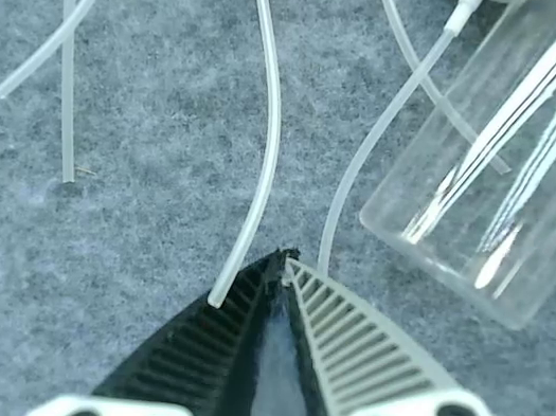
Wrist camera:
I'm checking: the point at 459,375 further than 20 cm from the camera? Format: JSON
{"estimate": false}
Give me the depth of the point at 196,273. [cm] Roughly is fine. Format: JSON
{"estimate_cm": 14}
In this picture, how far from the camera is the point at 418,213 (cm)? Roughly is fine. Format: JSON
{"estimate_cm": 13}
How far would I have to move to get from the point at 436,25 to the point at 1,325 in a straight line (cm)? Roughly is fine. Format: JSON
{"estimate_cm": 15}
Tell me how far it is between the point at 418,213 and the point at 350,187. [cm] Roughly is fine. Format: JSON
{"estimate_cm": 2}
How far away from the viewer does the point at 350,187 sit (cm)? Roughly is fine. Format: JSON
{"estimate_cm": 13}
